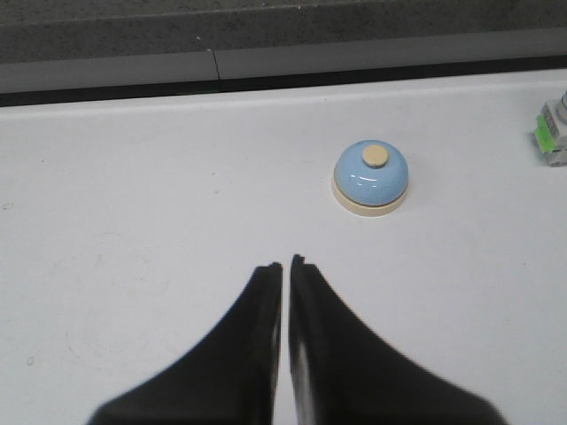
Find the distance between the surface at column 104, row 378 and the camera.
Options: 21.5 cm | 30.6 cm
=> 30.6 cm
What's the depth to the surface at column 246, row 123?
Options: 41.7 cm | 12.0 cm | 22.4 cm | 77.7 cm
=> 41.7 cm
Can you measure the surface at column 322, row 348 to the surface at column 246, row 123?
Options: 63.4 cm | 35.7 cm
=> 35.7 cm
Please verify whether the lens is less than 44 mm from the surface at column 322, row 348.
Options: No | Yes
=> No
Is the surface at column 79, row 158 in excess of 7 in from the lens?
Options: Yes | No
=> Yes
